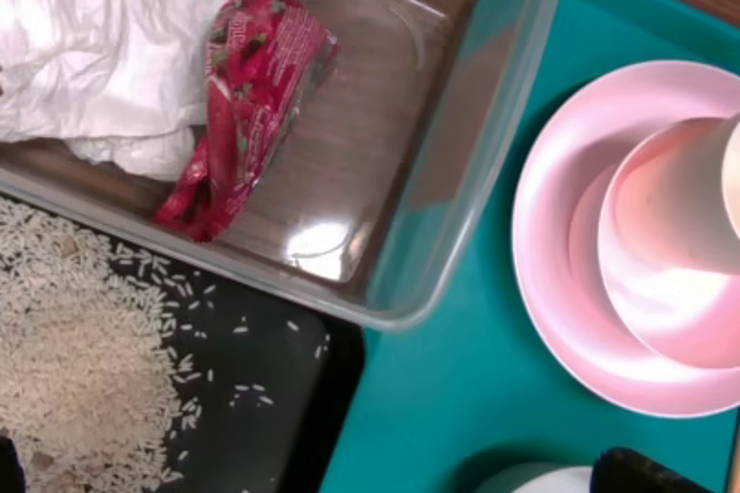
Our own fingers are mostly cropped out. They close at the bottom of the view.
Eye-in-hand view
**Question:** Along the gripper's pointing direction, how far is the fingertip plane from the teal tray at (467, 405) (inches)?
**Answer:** Approximately 7.0 inches.

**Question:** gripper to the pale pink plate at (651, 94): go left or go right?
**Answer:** Right, no doubt.

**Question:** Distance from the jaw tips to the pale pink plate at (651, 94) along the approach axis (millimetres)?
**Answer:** About 255 millimetres, forward only.

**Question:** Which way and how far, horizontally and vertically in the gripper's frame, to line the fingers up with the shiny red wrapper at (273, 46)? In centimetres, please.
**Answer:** It's 1.5 centimetres to the left and 4.1 centimetres up.

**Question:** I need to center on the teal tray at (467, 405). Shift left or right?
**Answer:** That's right.

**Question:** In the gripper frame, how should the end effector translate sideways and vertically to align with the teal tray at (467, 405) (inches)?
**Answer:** The alignment correction needed for the teal tray at (467, 405) in the tool frame is 3.3 inches to the right and 5.3 inches down.

